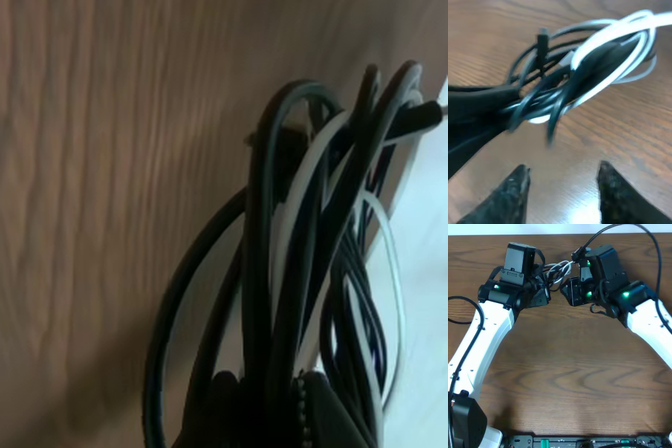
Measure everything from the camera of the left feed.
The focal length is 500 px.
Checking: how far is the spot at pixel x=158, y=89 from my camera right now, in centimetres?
28.0 cm.

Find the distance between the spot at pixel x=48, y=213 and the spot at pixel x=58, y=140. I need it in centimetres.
5.0 cm.

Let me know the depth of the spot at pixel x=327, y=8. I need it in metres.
0.298 m.

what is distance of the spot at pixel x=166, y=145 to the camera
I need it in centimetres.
30.8 cm.

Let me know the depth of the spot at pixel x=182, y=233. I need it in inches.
14.6 in.

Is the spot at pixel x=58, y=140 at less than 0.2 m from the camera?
No.

